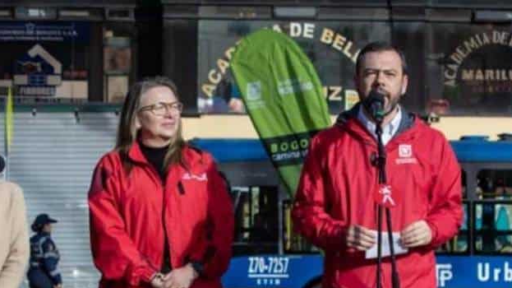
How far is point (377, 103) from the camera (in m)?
7.262
